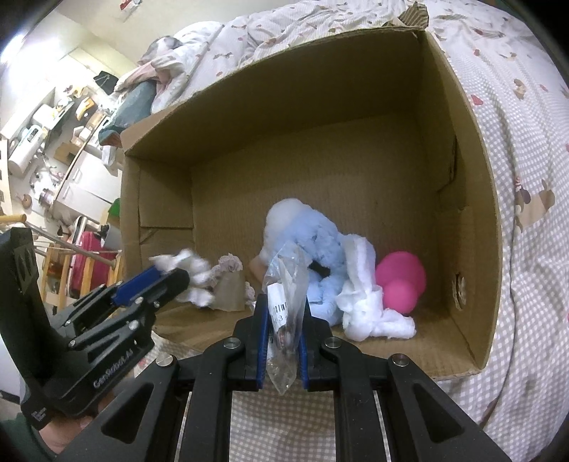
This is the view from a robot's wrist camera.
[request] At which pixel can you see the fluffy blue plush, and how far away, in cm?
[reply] (313, 245), 15.5 centimeters
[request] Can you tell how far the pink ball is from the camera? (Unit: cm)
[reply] ~13.5 centimeters
